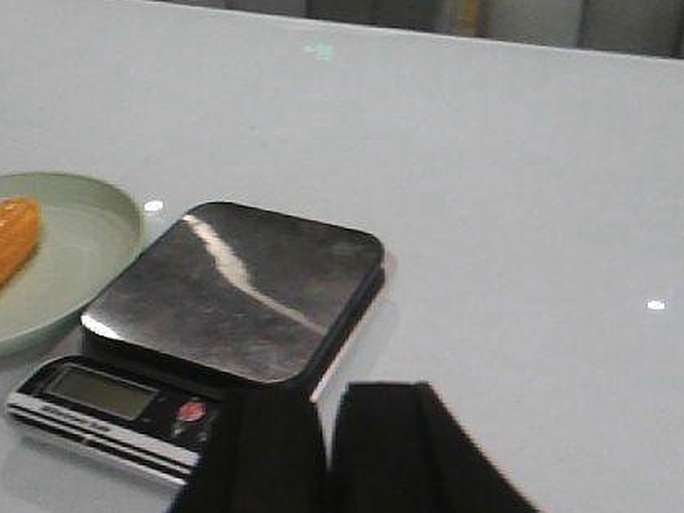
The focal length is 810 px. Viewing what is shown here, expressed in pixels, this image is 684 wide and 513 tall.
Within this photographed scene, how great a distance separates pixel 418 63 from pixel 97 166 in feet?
1.146

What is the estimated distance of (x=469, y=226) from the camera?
1.885ft

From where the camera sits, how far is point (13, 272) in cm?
51.3

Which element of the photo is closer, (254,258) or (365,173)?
(254,258)

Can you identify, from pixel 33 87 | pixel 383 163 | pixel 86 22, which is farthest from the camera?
pixel 86 22

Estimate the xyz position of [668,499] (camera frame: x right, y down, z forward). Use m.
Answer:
(0.149, 0.111, 0.386)

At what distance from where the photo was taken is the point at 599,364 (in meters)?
0.459

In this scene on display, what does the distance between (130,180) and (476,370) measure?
1.080ft

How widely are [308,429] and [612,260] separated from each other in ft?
1.556

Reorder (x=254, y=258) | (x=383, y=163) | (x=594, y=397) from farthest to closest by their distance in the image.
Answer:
1. (x=383, y=163)
2. (x=254, y=258)
3. (x=594, y=397)

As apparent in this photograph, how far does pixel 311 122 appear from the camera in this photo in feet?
2.362

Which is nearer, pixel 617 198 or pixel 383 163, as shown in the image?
pixel 617 198

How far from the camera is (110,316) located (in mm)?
437

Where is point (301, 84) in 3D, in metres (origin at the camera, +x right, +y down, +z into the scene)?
(-0.040, -0.169, 0.790)

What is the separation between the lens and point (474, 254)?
0.546 meters

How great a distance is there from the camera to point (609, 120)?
70.8 cm

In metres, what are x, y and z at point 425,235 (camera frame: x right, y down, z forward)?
(0.058, -0.014, 0.565)

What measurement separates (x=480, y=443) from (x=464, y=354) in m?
0.065

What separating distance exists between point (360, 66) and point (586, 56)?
22.8 centimetres

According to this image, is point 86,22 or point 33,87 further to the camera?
point 86,22

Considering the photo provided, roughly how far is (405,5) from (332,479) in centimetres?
108.4

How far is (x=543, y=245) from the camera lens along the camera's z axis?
0.554 meters

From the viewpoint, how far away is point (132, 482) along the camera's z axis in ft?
1.293
